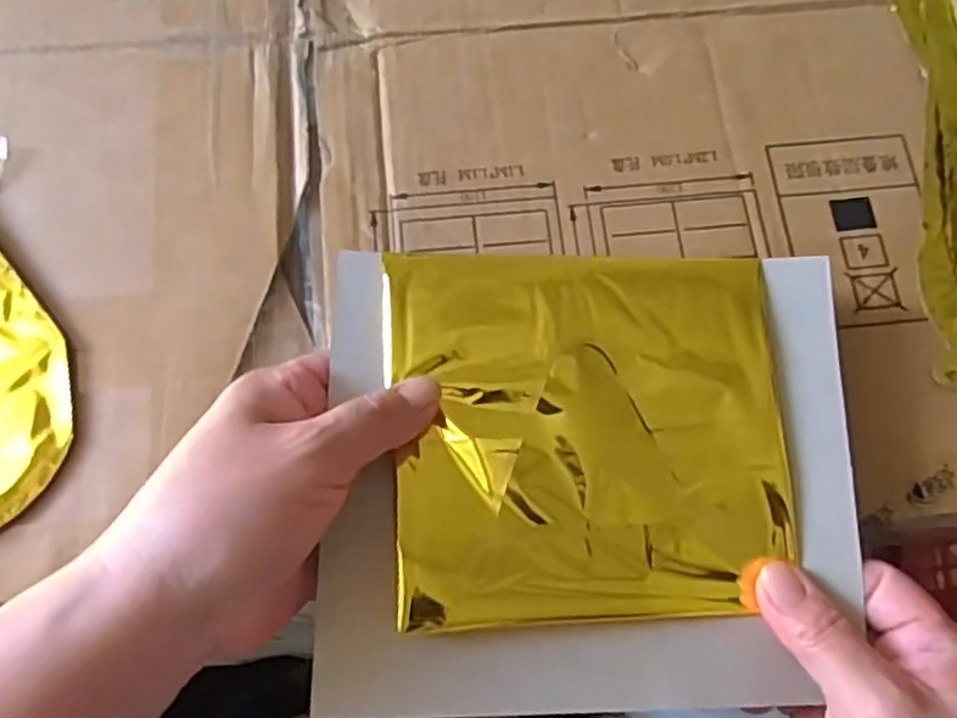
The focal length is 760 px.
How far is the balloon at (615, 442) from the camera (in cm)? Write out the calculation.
Edge pixels: (397, 465), (789, 465)
Real size ≈ 14.2 cm
Apparent size = 789 - 397 = 392 px
Distance = focal length × real size / apparent size = 760 × 14.2 / 392 = 27.5 cm
